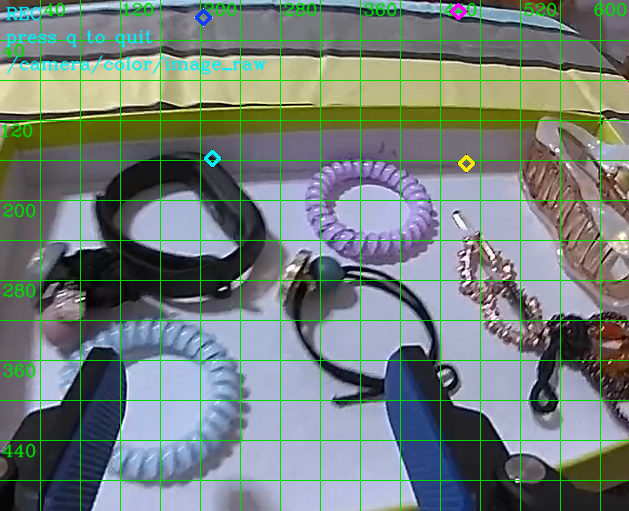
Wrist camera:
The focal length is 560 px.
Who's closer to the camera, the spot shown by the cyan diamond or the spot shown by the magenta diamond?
It looks like the spot shown by the cyan diamond is nearer.
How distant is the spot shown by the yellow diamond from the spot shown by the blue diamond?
I get 18.1 centimeters.
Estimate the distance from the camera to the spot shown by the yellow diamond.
Around 25.6 centimeters.
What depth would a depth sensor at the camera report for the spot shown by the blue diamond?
It's 31.4 centimeters away.
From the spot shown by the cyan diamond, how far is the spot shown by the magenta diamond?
They're about 25.5 centimeters apart.
